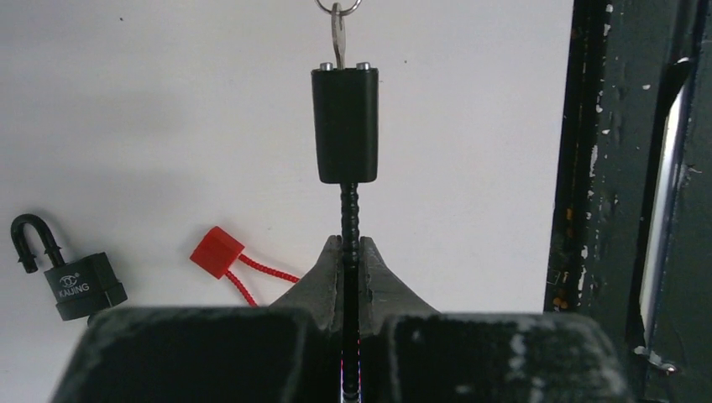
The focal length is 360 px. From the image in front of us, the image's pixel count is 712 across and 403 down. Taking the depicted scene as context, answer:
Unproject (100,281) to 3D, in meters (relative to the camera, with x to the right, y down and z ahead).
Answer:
(-0.222, 0.068, 0.307)

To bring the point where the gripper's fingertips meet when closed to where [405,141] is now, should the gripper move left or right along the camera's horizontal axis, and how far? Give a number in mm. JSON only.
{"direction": "right", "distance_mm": 39}

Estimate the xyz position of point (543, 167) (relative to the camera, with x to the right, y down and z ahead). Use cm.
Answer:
(14.3, -2.7, 27.8)

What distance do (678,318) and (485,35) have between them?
0.274 metres

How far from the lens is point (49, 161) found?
309 millimetres

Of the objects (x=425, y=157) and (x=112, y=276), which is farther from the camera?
(x=112, y=276)

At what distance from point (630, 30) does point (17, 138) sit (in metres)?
0.490

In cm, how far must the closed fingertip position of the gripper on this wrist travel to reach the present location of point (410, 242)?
15.8

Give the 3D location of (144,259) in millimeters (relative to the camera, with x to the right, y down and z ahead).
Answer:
(-193, 51, 323)

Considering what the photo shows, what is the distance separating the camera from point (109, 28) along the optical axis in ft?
0.917

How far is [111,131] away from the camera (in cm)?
29.9

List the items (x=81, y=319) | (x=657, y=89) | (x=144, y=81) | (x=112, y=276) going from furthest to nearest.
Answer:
(x=81, y=319) → (x=112, y=276) → (x=144, y=81) → (x=657, y=89)

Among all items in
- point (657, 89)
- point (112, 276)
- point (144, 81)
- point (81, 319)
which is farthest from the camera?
point (81, 319)

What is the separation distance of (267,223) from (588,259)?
26.5cm

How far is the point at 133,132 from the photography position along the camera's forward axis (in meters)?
0.297

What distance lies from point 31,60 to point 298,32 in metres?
0.222

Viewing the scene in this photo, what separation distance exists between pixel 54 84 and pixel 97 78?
3.8 cm

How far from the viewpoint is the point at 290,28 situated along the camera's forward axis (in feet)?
0.881

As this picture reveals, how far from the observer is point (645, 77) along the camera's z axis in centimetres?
25.4

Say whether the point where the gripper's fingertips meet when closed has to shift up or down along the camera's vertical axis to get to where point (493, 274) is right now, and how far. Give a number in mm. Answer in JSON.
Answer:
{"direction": "down", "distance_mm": 42}

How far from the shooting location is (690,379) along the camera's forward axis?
11.85 inches

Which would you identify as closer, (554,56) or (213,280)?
(554,56)

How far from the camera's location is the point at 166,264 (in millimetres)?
322

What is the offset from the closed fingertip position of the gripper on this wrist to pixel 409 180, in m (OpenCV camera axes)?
(0.043, -0.035, 0.138)

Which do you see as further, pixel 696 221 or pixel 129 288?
pixel 129 288

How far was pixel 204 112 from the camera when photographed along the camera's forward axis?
0.947 ft

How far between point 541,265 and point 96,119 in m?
0.388
